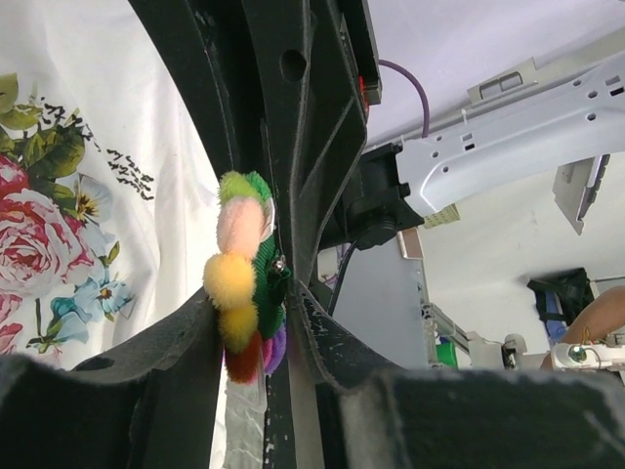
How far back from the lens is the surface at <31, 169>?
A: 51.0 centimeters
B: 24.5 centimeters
B
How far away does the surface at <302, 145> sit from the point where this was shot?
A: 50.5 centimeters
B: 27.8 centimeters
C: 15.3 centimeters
C
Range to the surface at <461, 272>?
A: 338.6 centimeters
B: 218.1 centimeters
B
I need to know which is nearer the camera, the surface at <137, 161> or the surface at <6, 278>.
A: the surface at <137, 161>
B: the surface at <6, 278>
B
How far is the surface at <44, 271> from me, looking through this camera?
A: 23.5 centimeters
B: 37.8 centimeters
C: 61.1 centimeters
A
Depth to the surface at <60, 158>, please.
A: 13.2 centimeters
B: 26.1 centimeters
B
